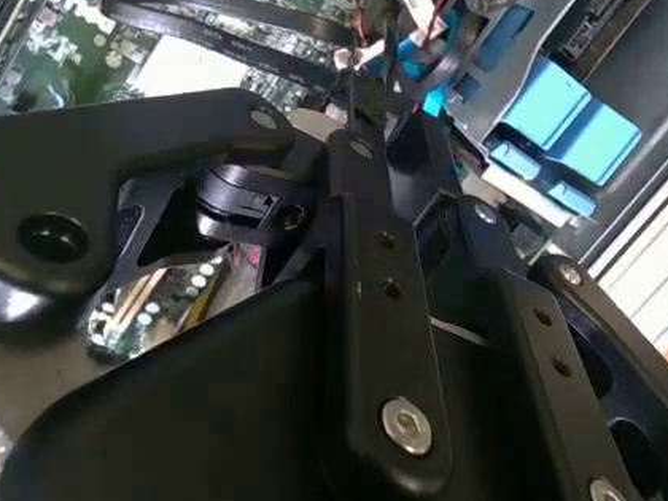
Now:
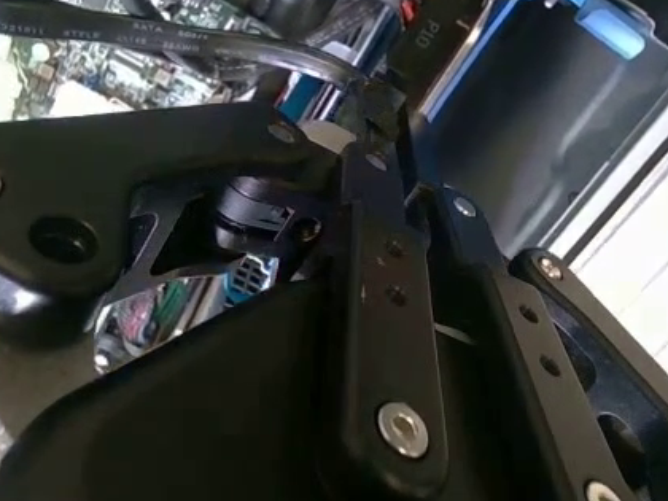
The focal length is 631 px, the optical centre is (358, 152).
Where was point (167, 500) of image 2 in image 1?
on the gripper
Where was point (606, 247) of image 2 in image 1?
hidden
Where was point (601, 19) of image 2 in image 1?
out of view
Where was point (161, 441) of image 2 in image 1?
on the gripper
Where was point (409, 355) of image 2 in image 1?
on the gripper
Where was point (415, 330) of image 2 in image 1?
on the gripper
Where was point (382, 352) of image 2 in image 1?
on the gripper
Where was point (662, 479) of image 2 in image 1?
on the gripper
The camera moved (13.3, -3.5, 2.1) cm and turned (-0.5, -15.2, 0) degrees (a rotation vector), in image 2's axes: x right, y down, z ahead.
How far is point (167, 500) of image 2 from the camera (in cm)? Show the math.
In image 1: it moves with the camera, so can't triangulate
Depth by eye ≈ 5.4 cm
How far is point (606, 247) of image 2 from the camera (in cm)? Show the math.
In image 1: hidden, so can't triangulate
Depth by eye ≈ 35.9 cm
